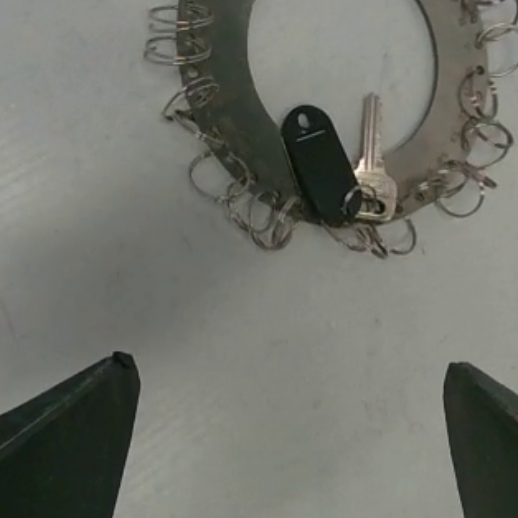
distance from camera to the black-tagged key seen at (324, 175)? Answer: 10.1 inches
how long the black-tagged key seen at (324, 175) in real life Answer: 1.9 inches
